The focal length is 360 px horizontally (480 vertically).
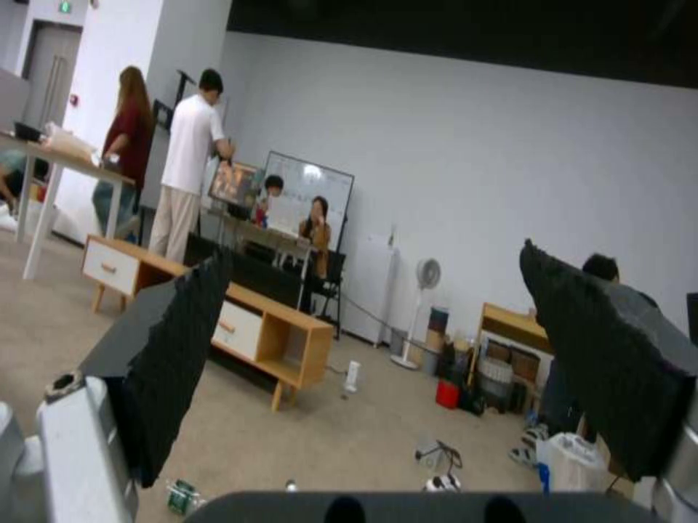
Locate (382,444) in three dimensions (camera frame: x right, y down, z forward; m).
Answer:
(0.183, 0.755, 1.954)

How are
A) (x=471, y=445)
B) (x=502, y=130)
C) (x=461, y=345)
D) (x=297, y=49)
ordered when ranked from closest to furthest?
(x=471, y=445) → (x=461, y=345) → (x=502, y=130) → (x=297, y=49)

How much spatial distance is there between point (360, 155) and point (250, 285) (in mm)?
3226

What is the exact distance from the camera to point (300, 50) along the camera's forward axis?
571.2 centimetres

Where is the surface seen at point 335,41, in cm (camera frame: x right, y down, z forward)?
(-20.9, -257.9, 550.9)

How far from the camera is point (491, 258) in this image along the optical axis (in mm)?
4497

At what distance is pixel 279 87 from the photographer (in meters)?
5.759

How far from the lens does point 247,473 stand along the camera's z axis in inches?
52.12

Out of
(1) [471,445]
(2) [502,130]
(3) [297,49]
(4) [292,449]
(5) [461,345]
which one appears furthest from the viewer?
(3) [297,49]

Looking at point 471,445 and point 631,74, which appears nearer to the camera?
point 471,445

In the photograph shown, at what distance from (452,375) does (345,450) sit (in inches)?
69.42

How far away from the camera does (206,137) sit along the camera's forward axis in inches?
118.15

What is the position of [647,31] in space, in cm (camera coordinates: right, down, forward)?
(348.6, -202.1, 412.2)

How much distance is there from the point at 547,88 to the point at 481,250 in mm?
1769

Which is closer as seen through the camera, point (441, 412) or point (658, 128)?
point (441, 412)

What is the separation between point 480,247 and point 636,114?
211.3cm

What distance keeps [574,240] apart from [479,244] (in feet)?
3.535

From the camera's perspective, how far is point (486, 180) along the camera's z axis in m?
4.611

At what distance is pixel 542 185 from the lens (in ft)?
14.404

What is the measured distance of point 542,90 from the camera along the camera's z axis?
451.4cm

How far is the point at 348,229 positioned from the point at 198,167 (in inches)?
99.43

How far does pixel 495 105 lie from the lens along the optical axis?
4.674 meters
